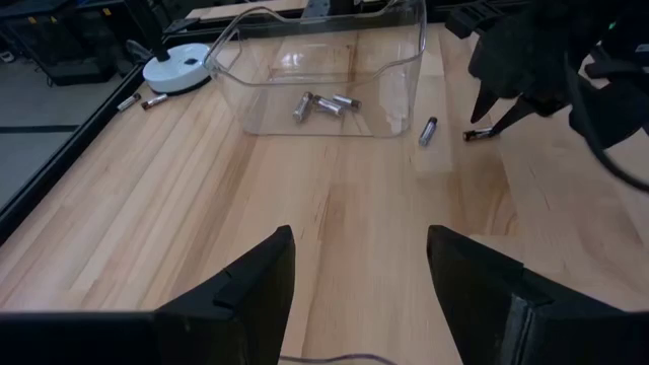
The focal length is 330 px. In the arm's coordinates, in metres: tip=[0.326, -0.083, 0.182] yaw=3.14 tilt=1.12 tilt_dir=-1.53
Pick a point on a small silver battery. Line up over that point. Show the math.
Small silver battery: at (300, 111)
Going straight down, the gripper lands: below the image
Error right in the image ≈ -0.053 m
Error up in the image ≈ 0.277 m
Image right, in the arm's axes = (cos(yaw), sin(yaw)) = (cos(3.14), sin(3.14)) = (-1.000, 0.002)
Image up, in the arm's axes = (-sin(yaw), cos(yaw)) = (-0.002, -1.000)
Move = error right × image right + error up × image up = -0.053 × (-1.000, 0.002) + 0.277 × (-0.002, -1.000) = (0.052, -0.277) m
Target = tip + move = (0.326, -0.083) + (0.052, -0.277) = (0.378, -0.360) m
Length of the move = √(0.052² + (-0.277)²) = 0.282 m
Lined up already (within 0.02 m)? 0.282 ≥ 0.02, so no
